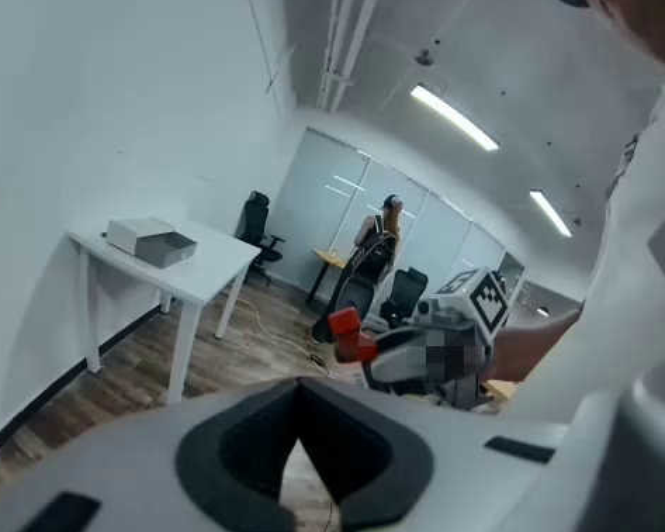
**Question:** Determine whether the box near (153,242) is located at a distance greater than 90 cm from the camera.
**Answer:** No

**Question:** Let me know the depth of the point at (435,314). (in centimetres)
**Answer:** 23.8 cm

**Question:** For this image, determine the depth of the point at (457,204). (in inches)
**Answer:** 137.4 in

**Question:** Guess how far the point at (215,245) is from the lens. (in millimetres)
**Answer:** 964 mm

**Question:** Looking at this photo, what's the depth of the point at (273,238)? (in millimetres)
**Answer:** 3056 mm

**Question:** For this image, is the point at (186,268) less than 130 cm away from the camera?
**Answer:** Yes

